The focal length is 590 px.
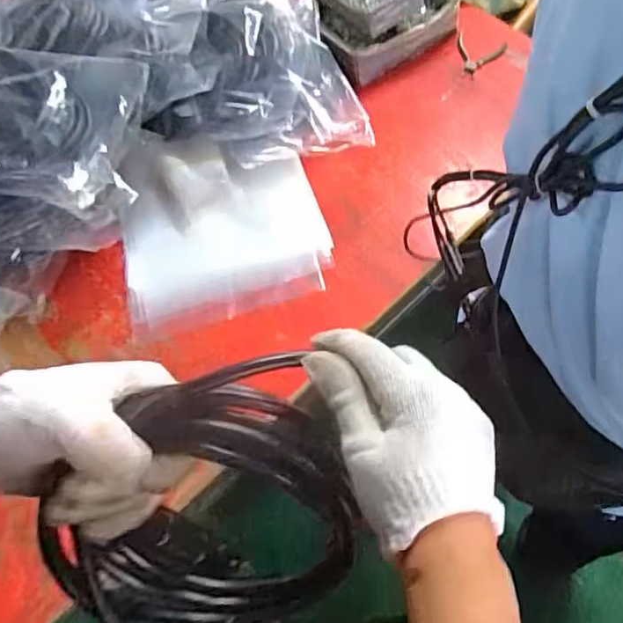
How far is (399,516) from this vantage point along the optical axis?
1.060 ft

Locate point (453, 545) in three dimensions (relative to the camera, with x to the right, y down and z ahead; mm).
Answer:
(81, 124, 313)

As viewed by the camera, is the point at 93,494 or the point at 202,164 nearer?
the point at 93,494

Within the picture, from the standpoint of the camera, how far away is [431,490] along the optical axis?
31.7cm

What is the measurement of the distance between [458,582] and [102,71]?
83.4cm

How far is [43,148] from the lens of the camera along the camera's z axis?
866mm

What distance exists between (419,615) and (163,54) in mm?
837

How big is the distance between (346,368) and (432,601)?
135 mm

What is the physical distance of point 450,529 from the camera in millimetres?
317

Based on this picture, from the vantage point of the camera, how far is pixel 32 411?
0.370 m

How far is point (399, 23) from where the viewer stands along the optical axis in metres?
1.014

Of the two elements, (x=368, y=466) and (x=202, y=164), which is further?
(x=202, y=164)

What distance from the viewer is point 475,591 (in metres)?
0.301

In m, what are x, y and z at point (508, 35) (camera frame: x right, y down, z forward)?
(0.387, -0.534, 1.045)

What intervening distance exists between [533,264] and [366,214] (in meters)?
0.475

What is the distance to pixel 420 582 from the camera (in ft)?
1.023

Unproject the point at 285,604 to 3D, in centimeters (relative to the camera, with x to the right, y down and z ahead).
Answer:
(-0.9, 22.1, 48.0)

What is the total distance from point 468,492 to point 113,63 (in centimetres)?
80.3

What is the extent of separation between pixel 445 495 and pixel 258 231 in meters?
0.667

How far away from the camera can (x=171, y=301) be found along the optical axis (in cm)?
93.1
